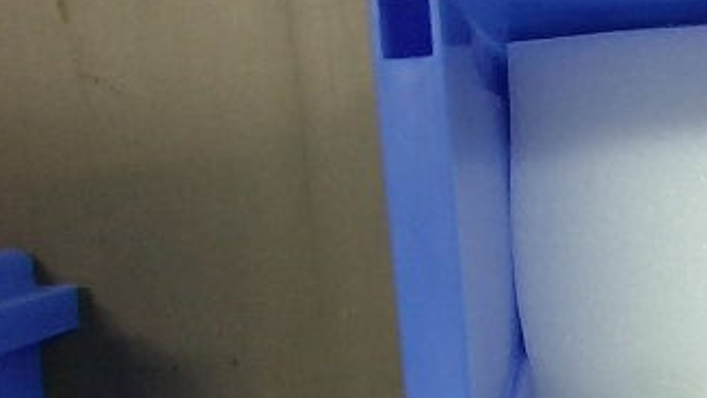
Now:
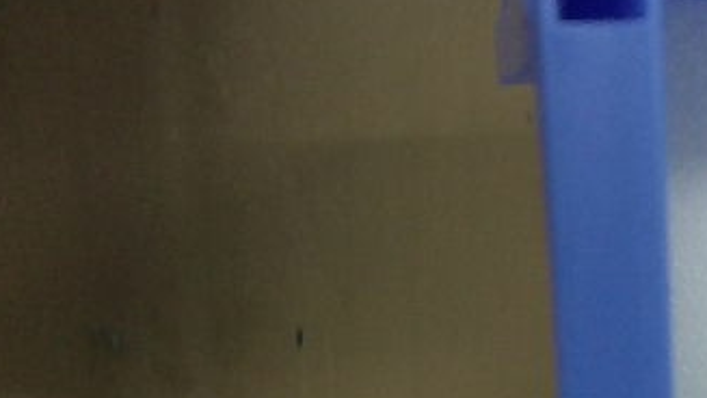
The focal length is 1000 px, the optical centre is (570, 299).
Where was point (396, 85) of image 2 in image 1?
out of view
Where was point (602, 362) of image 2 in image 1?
moved
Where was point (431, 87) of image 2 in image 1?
out of view
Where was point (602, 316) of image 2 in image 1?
moved
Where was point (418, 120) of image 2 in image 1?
out of view
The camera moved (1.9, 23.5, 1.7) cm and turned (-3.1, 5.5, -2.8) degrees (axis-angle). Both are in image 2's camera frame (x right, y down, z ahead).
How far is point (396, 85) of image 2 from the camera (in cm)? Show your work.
In image 1: out of view, so can't triangulate
Depth by eye ≈ 28.4 cm
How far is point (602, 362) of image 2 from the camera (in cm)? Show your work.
In image 1: it moved, so can't triangulate
Depth by eye ≈ 9.8 cm
